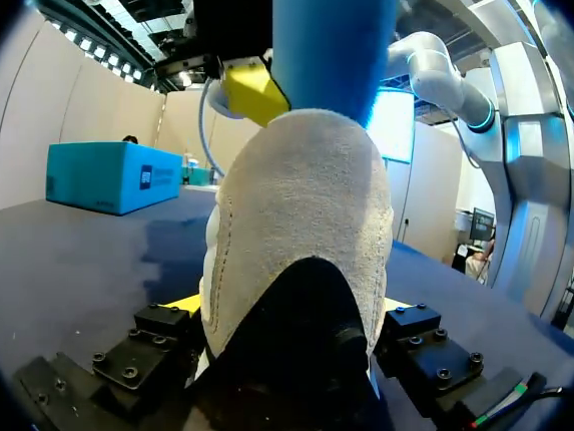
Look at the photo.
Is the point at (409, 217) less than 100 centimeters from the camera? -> No
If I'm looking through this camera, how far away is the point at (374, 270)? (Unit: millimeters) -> 73 millimeters
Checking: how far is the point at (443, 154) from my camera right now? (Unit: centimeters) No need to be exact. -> 203 centimeters
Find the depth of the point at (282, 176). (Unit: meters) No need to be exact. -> 0.07 meters
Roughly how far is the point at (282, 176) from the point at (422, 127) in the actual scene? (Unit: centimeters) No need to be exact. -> 274 centimeters
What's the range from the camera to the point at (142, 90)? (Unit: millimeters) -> 1873 millimeters
